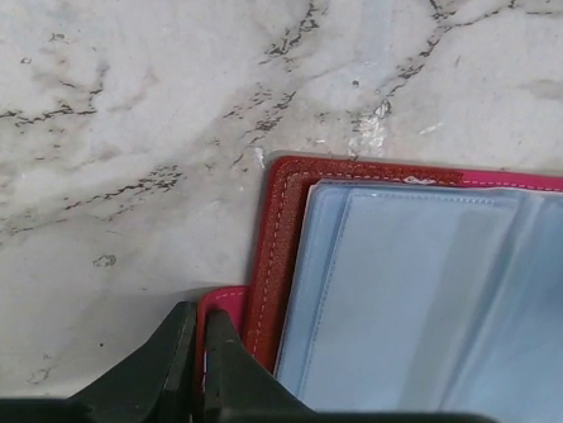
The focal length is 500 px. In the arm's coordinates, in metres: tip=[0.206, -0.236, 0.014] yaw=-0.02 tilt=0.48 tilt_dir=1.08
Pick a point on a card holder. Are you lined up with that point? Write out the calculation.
Card holder: pixel (428, 294)
Where the gripper would land: (196, 315)
Gap right in the picture ~ 0.073 m
Gap up in the picture ~ 0.003 m
Picture right, in the arm's axes = (cos(yaw), sin(yaw)) = (cos(-0.02), sin(-0.02)) = (1.000, -0.020)
Picture up, in the arm's axes = (-sin(yaw), cos(yaw)) = (0.020, 1.000)
Move = gap right * picture right + gap up * picture up = 0.073 * (1.000, -0.020) + 0.003 * (0.020, 1.000) = (0.073, 0.002) m
New position = tip + move = (0.206, -0.236) + (0.073, 0.002) = (0.279, -0.234) m
Length of the move = sqrt(0.073**2 + 0.002**2) = 0.073 m
Lined up (within 0.02 m)? 0.073 >= 0.02, so no
